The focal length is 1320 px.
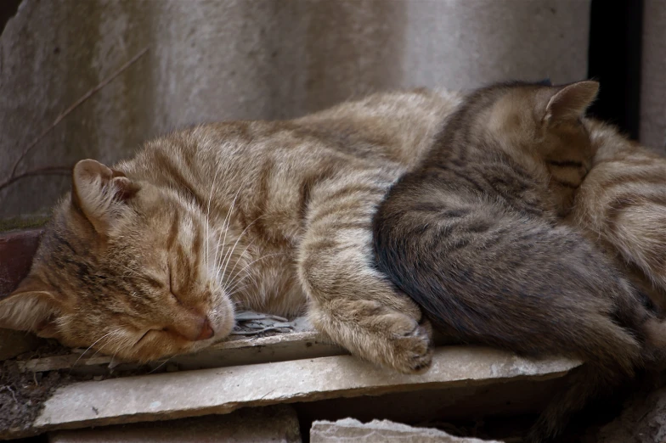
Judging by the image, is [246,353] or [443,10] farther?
[443,10]

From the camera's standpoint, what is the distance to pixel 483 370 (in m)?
4.48

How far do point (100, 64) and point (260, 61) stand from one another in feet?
3.38

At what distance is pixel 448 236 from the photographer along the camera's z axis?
4.95 metres

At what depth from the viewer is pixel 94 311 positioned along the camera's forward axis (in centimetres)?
486

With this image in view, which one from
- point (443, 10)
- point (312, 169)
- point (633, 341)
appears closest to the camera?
point (633, 341)

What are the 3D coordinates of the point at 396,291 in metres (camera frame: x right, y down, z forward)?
(0.24, 0.26, 4.91)

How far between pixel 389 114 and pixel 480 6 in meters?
0.98

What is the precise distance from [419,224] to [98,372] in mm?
1360

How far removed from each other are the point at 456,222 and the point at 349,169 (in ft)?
3.68

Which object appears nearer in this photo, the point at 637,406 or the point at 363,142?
the point at 637,406

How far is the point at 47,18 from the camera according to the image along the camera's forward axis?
7.85 m

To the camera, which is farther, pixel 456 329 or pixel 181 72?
pixel 181 72

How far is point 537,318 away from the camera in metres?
4.40

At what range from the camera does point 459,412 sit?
520 centimetres

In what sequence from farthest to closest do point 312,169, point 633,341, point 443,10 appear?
point 443,10 → point 312,169 → point 633,341

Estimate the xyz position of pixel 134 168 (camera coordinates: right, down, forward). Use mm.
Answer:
(-898, -240, 5977)

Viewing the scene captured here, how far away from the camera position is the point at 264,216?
5.77 m

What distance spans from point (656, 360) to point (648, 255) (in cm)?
61

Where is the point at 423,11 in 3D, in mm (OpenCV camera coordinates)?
(571, -1327, 8328)

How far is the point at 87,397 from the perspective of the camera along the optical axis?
474 cm

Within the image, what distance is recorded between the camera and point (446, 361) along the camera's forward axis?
457cm

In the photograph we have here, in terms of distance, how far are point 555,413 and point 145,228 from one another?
171 centimetres
